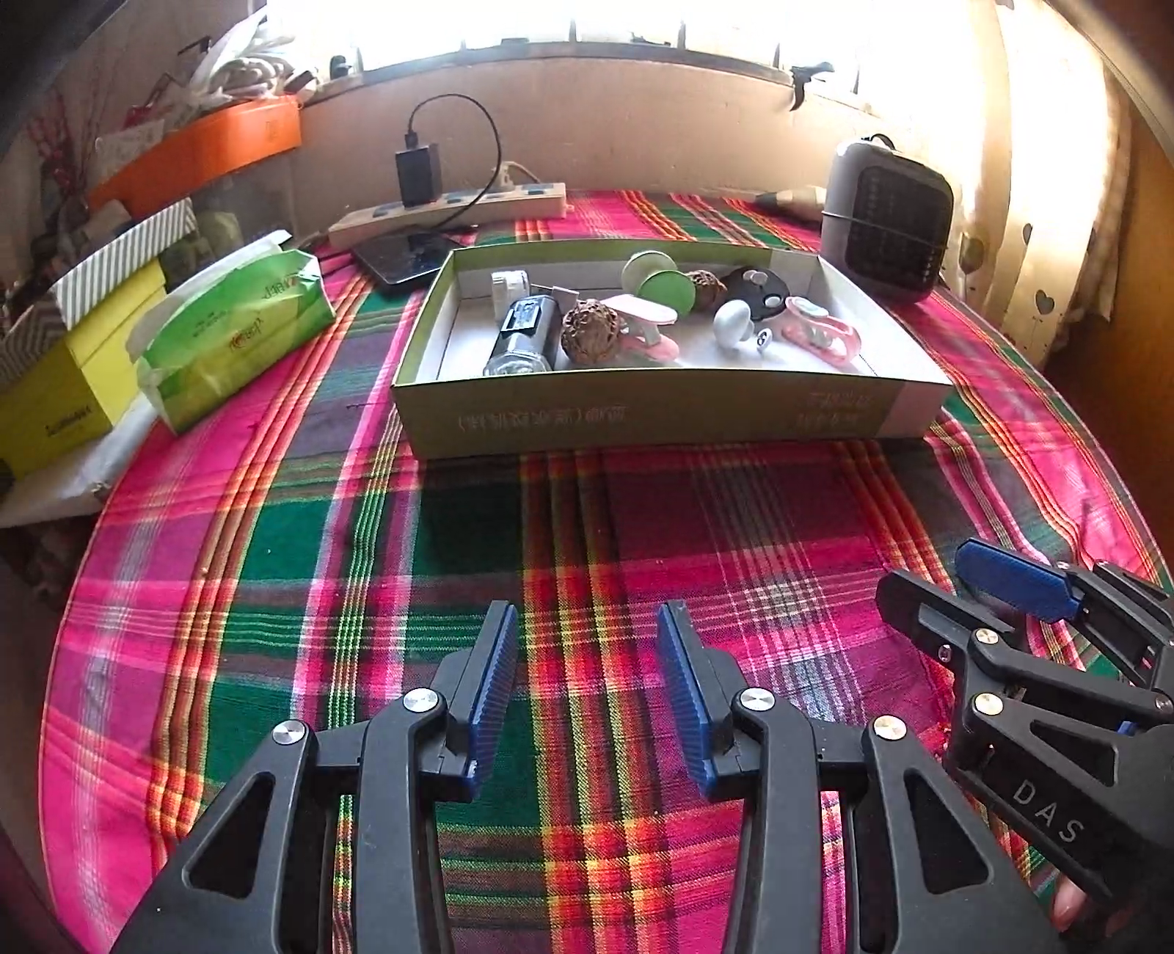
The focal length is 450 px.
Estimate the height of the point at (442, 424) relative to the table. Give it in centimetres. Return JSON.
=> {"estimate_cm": 2.0}
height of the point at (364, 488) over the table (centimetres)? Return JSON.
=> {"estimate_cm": 0.0}
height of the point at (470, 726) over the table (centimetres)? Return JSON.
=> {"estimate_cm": 4.0}
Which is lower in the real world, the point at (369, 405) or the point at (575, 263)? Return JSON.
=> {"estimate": "point at (369, 405)"}
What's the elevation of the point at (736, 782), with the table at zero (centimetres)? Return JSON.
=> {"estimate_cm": 4.2}
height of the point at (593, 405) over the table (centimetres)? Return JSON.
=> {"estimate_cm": 2.3}
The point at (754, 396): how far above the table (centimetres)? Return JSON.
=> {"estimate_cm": 2.5}
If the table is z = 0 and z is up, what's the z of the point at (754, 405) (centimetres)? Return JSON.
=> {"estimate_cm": 2.1}
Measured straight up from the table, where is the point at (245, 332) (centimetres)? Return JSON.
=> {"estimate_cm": 3.1}
